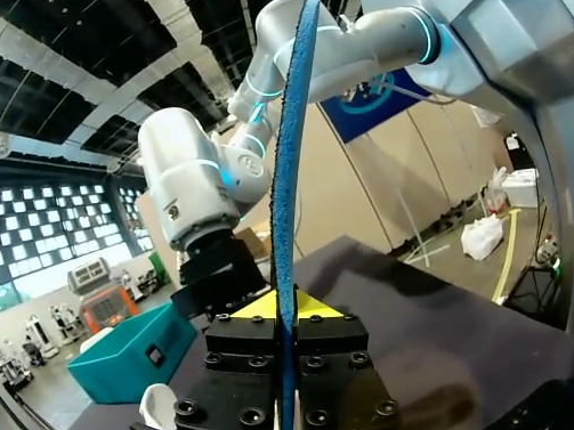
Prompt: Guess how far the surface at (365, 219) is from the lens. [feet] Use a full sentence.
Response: The estimated depth of the surface at (365, 219) from the camera is 7 ft.

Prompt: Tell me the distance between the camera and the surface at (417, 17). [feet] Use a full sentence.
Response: The camera sees the surface at (417, 17) at a depth of 1 ft.

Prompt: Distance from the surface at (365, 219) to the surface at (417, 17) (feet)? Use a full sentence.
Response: Measured in 3D, the distance from the surface at (417, 17) to the surface at (365, 219) is 6 ft.

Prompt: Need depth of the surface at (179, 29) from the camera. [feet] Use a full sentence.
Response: The depth of the surface at (179, 29) is 11 ft.

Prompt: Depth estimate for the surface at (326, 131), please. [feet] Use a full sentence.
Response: The surface at (326, 131) appears at a camera distance of 7 ft.

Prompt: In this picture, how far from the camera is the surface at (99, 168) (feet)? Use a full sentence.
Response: From where the picture was taken, the surface at (99, 168) is about 21 ft away.

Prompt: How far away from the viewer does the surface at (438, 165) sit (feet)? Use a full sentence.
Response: Looking through the camera, the surface at (438, 165) is about 7 ft away.

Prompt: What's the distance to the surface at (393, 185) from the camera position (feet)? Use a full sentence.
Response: Looking through the camera, the surface at (393, 185) is about 7 ft away.

